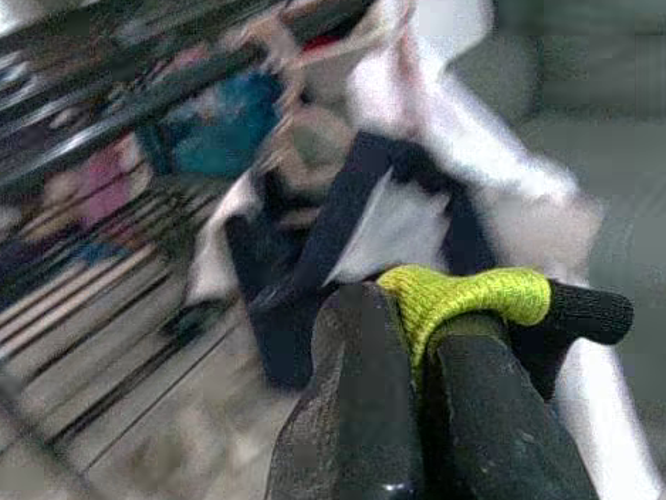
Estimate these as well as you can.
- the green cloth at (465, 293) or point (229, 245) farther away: point (229, 245)
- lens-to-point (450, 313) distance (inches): 3.1
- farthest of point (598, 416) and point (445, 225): point (598, 416)
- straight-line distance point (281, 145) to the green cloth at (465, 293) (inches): 17.3
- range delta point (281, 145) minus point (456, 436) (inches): 17.5
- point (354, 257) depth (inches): 19.1
